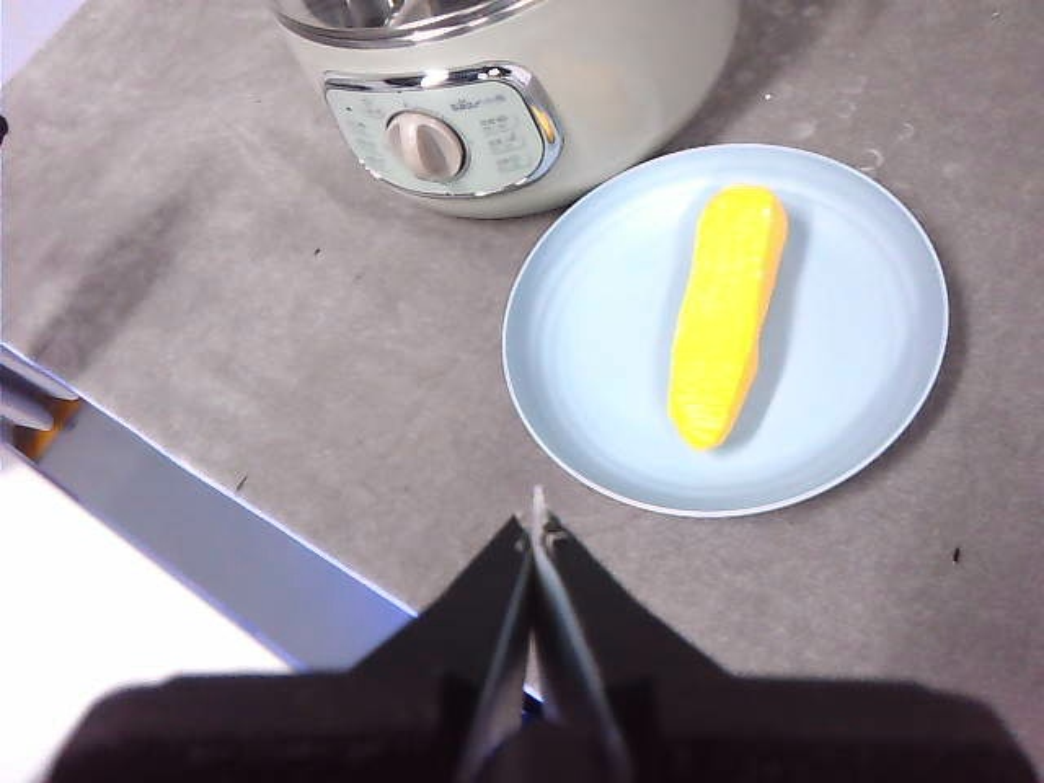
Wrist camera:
> Sweeping the gripper from the image's left edge toward its right edge, which object does it meet first, the corn or the knob?
the knob
> The corn would linger in the frame longest under a pan in which direction, right or left?
right
> Suppose a drawer is sized exactly for the plate located at (853, 338). Could the knob go in it?
yes
> Which image half, left or right, should the arm drop a lid in so it is on the other side from the part of the plate located at (853, 338)?
left
